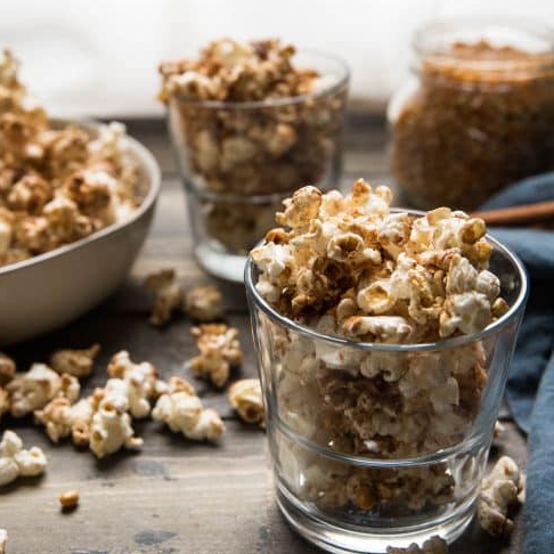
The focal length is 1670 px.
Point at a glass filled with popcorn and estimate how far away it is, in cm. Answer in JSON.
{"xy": [382, 366], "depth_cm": 50.7}
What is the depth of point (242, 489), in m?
0.596
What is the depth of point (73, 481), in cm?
60.2
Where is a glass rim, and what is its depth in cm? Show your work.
Location: (398, 347)
Endpoints: (257, 308), (523, 303)
Apparent span = sqrt((523 - 257)^2 + (308 - 303)^2) = 266 px
Actual span: about 8.3 cm
Depth = focal length * actual span / apparent span = 1670 * 8.3 / 266 = 52.1 cm
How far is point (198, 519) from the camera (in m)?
0.581
